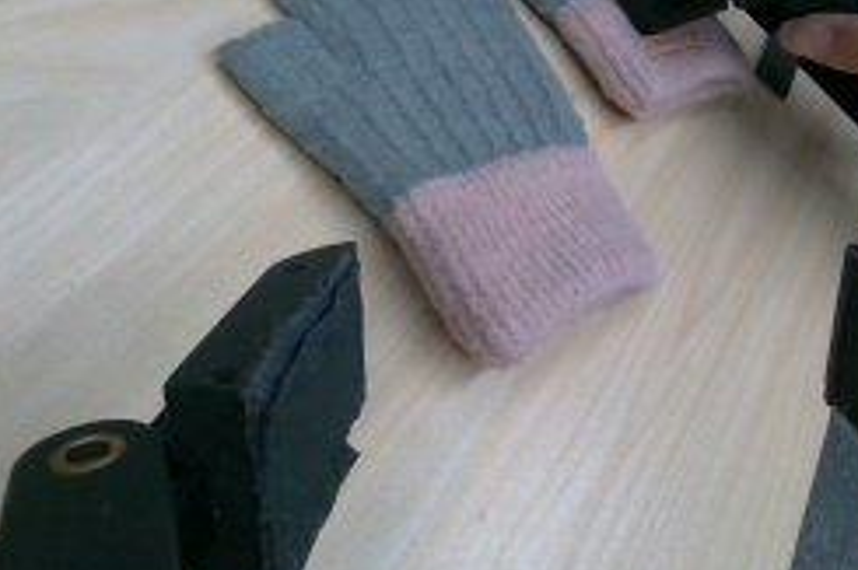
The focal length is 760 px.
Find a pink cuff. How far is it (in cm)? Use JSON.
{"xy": [513, 232], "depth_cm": 20.7}
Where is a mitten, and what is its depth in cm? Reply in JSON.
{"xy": [400, 78], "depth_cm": 22.2}
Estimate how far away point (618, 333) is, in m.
0.238
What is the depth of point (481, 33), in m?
0.253
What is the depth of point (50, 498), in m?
0.060
